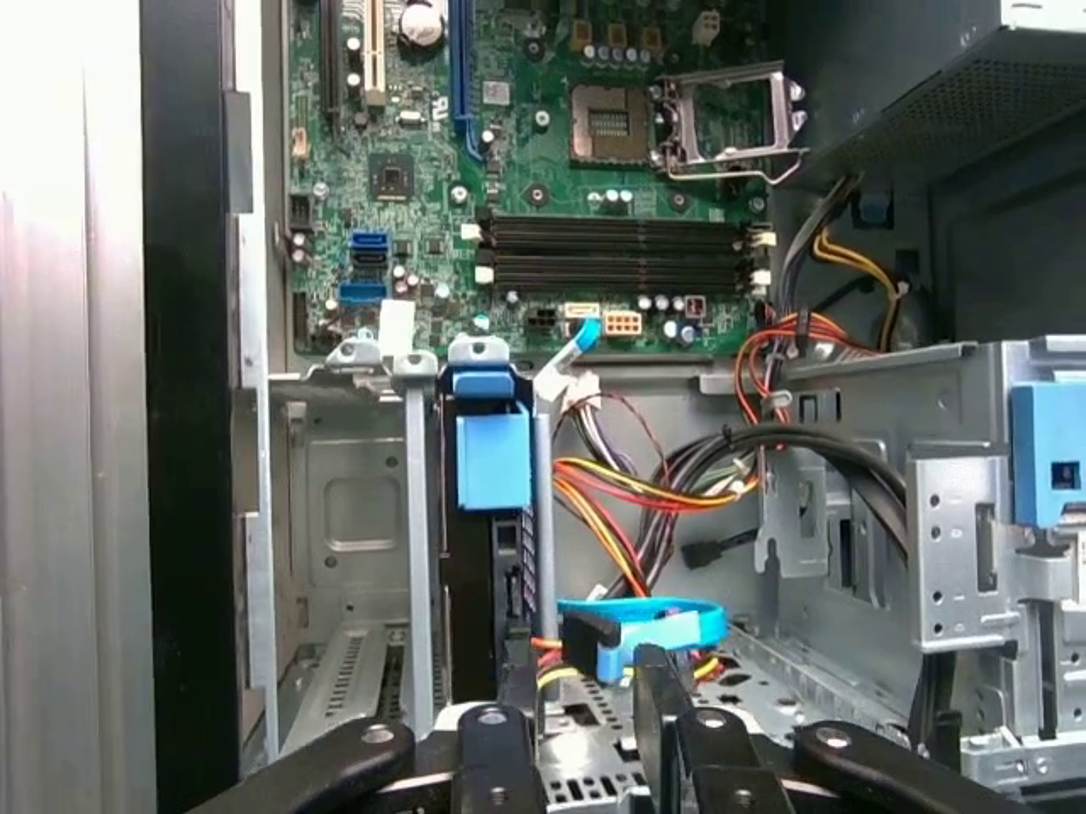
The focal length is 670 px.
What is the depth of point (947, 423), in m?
0.237
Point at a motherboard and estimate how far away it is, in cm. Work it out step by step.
Pixel: (481, 185)
Edge pixels: (289, 178), (757, 178)
Size in the image = 757 - 289 = 468 px
Physical size: about 23.4 cm
Distance from the camera = focal length * physical size / size in the image = 670 * 23.4 / 468 = 33.5 cm
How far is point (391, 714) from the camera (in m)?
0.224
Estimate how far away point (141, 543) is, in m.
0.320
